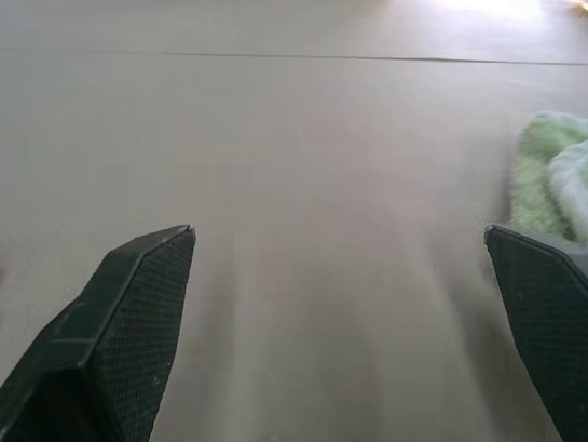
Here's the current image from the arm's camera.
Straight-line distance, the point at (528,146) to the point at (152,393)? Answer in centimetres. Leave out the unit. 16.7
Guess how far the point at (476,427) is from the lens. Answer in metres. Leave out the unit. 0.104
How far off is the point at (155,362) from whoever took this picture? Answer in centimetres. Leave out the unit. 7.7
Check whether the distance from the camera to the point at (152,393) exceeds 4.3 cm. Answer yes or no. Yes.
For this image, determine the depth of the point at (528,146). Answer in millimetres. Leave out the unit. 172
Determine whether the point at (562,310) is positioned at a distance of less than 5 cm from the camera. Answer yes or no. No.
